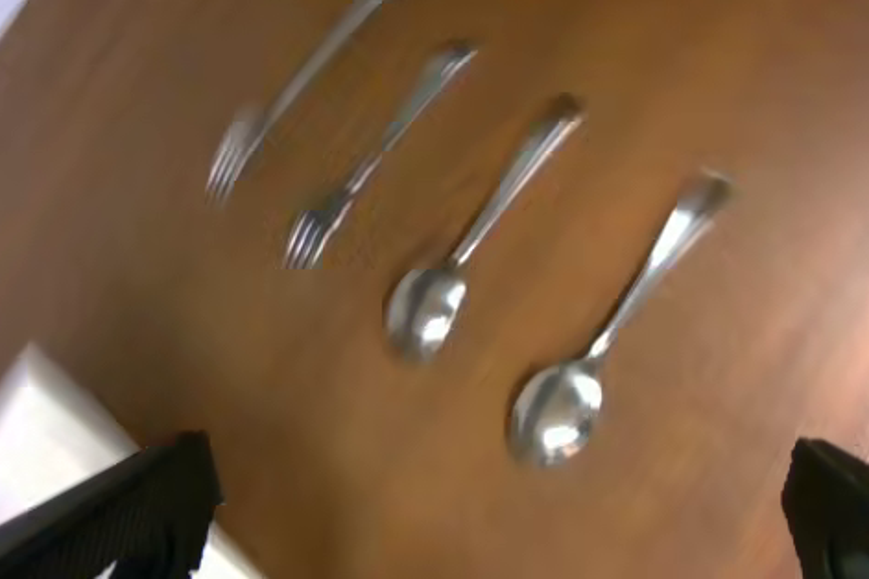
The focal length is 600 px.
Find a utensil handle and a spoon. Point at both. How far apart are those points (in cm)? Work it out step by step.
Utensil handle: pixel (563, 118), depth ≈ 35.7 cm
Spoon: pixel (432, 290), depth ≈ 35.4 cm
Difference in the image plane ≈ 12.8 cm
Depth difference = 35.7 - 35.4 = 0.3 cm
Straight-line distance = sqrt(difference in the image plane^2 + depth difference^2) = sqrt(12.8^2 + 0.3^2) = 12.8 cm
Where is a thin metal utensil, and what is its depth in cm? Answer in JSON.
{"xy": [251, 124], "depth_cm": 40.8}
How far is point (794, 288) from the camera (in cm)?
31.0
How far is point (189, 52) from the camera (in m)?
0.433
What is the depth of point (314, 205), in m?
0.384
